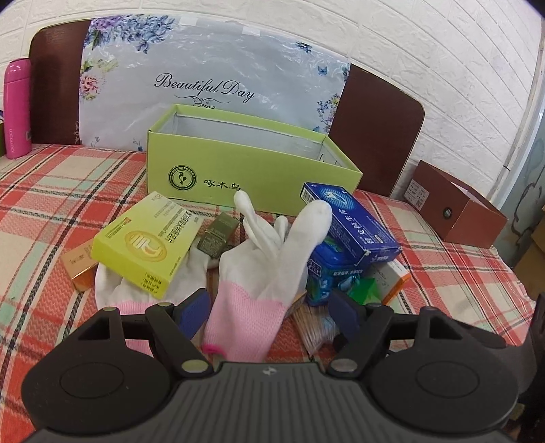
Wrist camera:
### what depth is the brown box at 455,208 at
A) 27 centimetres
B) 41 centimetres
B)

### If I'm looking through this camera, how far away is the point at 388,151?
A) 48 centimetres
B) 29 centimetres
A)

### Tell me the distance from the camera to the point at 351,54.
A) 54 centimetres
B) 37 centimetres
B)

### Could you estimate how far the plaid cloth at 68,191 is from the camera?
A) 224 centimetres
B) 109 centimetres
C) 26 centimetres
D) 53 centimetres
C)

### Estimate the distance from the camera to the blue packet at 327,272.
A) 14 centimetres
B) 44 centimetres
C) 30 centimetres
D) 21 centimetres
D)

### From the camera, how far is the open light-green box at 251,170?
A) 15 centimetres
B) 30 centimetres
B)

